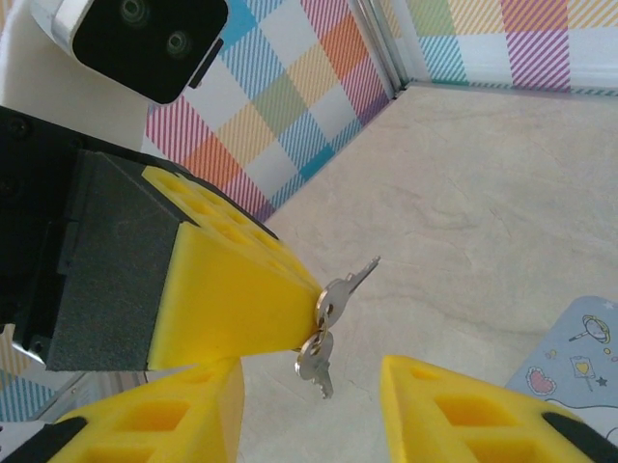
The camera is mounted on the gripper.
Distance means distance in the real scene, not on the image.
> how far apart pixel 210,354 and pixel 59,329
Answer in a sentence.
I get 0.042 m.
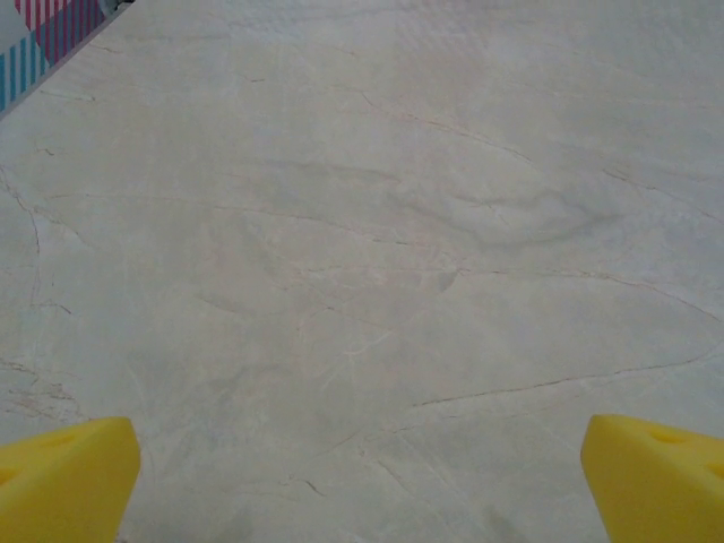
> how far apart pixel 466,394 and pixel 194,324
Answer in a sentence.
I get 0.101 m.
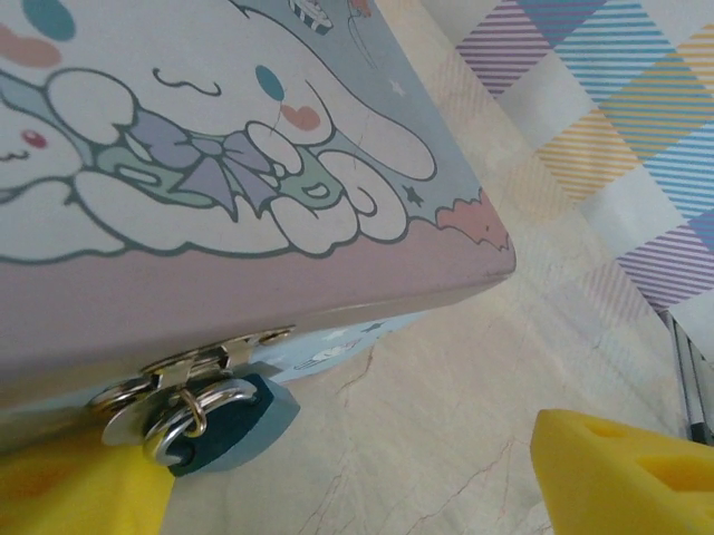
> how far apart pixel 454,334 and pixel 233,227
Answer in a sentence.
I get 0.168 m.
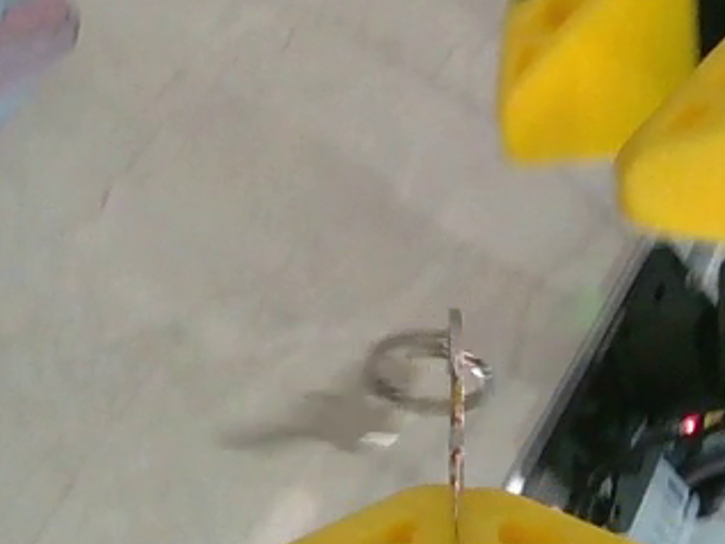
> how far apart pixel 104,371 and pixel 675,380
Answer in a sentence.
I get 0.307 m.
